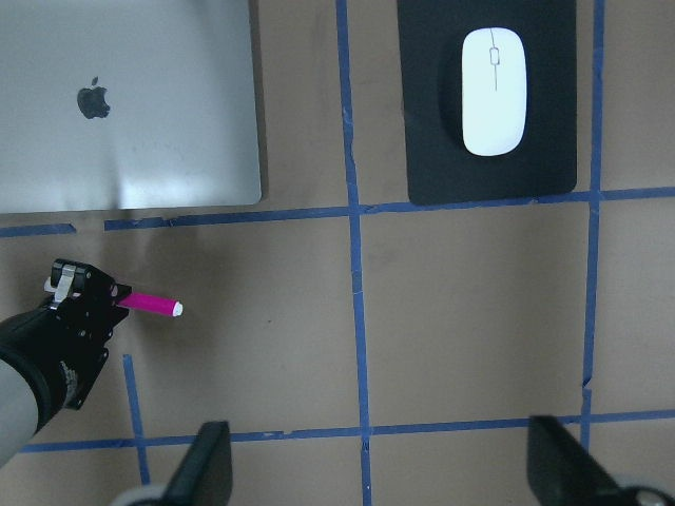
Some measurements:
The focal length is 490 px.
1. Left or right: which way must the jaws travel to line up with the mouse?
right
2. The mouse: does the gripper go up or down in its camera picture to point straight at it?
up
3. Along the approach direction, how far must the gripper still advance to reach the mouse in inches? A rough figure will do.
roughly 12 inches
